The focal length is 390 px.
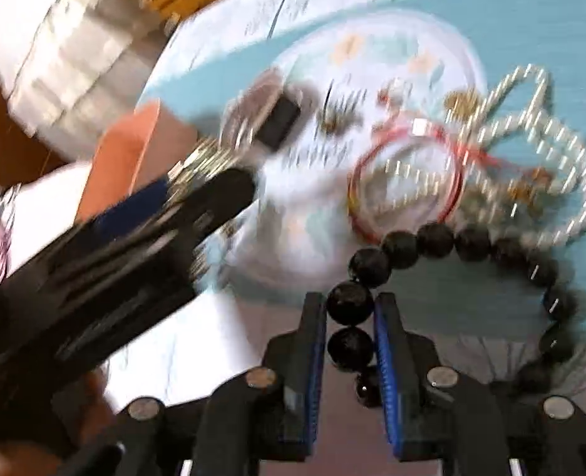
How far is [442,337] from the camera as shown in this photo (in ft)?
0.50

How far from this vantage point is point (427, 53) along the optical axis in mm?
204

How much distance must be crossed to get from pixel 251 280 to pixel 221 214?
0.09 m

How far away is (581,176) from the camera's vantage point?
12.9cm

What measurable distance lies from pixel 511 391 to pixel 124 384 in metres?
0.29

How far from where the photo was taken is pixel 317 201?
21.9 centimetres

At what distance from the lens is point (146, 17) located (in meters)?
1.13

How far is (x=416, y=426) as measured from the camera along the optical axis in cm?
6.5

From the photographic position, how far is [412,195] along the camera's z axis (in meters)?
0.18

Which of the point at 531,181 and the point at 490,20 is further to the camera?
the point at 490,20

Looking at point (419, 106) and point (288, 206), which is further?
point (288, 206)

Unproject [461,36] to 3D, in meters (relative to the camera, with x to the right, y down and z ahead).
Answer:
(0.099, -0.122, 0.192)

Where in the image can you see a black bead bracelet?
(472, 249)

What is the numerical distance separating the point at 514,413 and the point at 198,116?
0.34m

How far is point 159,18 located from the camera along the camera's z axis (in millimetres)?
1166

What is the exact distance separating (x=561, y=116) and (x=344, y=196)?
0.402 feet

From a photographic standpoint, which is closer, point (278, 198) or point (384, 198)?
point (384, 198)

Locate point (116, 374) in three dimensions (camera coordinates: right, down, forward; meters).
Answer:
(-0.157, 0.120, 0.298)
